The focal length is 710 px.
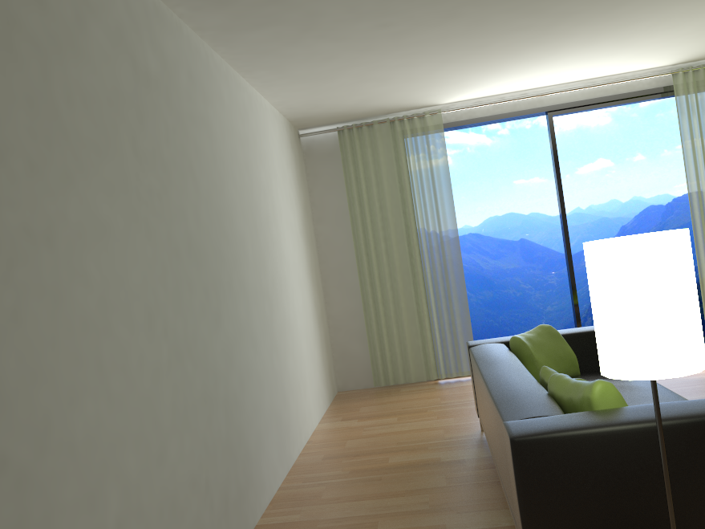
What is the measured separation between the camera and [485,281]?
1308 centimetres

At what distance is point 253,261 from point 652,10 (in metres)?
3.09

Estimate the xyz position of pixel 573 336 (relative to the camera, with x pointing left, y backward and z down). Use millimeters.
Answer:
(-1427, -4621, 466)

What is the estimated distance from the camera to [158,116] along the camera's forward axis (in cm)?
310

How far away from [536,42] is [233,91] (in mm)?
2188

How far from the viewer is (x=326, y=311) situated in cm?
714

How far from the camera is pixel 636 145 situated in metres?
12.5

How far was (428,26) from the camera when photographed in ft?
14.4

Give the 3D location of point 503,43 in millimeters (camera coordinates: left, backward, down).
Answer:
(-1052, -5029, -1539)

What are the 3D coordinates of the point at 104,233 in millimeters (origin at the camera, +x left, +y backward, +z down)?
(844, -2401, -106)

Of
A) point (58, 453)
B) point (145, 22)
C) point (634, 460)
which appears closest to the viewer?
point (58, 453)

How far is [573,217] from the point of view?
42.2ft

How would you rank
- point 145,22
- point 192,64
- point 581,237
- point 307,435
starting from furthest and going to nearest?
point 581,237 → point 307,435 → point 192,64 → point 145,22

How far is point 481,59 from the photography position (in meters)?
5.38

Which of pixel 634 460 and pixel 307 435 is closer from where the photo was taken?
pixel 634 460

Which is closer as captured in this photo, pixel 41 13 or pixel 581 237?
pixel 41 13

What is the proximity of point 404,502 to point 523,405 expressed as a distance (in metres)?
1.19

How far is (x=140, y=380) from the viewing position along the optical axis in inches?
99.0

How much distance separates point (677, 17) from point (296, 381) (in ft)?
12.2

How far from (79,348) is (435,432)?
338 cm

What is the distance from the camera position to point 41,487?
1810 millimetres

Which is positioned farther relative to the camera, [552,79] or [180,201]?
[552,79]

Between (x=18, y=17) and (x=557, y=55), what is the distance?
14.7 ft
